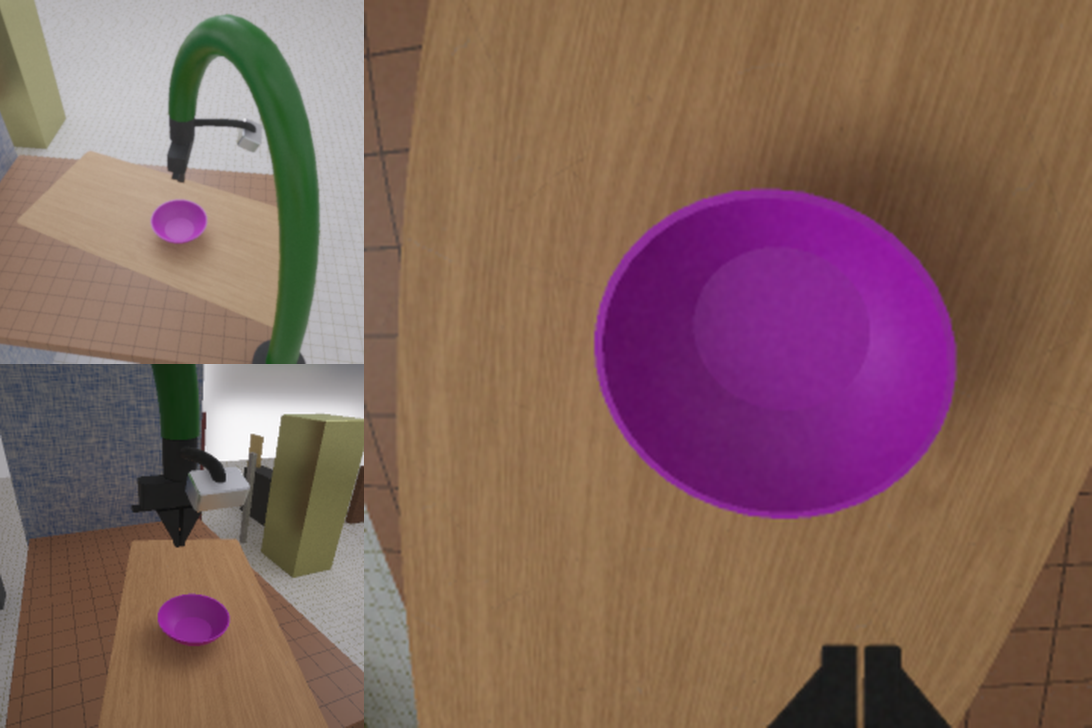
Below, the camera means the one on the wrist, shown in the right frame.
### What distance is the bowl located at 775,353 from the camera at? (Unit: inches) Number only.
12.6

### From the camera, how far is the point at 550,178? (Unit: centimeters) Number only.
31.0

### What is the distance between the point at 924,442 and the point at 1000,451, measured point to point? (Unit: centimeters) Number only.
5.5

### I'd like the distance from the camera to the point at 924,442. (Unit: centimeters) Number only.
29.2

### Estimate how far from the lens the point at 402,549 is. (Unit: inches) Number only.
16.1

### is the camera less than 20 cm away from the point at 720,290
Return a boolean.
false

